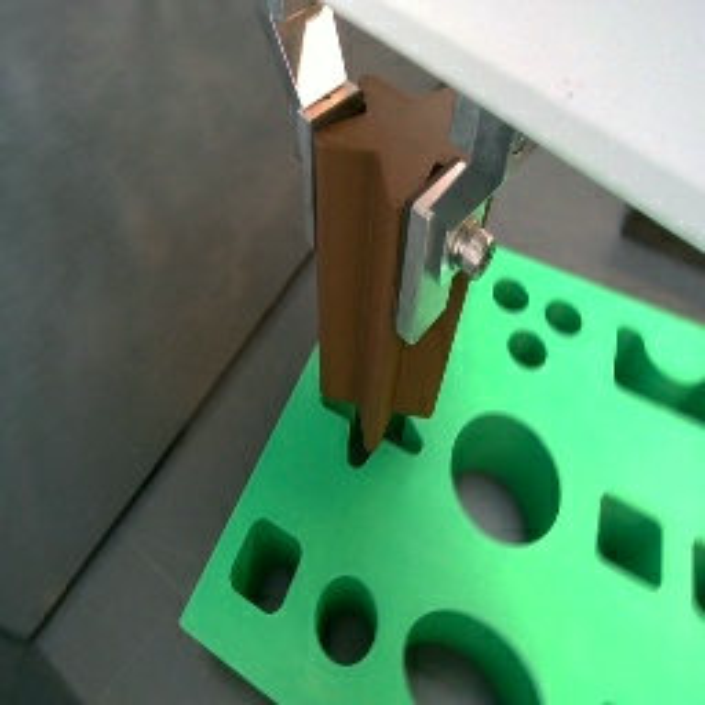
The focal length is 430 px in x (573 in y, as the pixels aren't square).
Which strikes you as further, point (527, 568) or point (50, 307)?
point (50, 307)

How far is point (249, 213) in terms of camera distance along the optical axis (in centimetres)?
31.4

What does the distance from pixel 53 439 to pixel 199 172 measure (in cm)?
15.3

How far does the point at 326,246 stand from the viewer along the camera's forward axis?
0.14 m

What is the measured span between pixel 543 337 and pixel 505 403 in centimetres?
4.5

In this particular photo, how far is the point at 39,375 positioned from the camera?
0.23 meters

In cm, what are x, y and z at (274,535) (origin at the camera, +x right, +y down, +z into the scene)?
(-3.4, 6.6, 21.1)

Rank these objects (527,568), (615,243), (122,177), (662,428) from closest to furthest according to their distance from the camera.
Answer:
(527,568) → (662,428) → (122,177) → (615,243)

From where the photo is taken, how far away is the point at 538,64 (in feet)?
0.23

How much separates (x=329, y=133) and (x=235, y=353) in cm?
19.4

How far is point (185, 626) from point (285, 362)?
0.501 ft

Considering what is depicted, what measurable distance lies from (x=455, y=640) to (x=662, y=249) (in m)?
0.30

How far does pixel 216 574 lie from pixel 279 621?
33mm

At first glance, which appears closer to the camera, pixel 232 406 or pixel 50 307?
pixel 50 307

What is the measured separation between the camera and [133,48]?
0.27m

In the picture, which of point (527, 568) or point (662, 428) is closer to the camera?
point (527, 568)

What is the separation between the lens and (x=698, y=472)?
20.9 centimetres

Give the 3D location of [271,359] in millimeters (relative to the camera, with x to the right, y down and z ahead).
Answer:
(-52, 2, 308)

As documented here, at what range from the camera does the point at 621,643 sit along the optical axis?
6.88 inches

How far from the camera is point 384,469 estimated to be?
213 millimetres

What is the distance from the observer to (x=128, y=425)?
25.6cm

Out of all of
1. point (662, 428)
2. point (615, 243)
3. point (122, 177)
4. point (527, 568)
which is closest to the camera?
point (527, 568)

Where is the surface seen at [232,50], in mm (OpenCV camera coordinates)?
(-81, -167, 312)
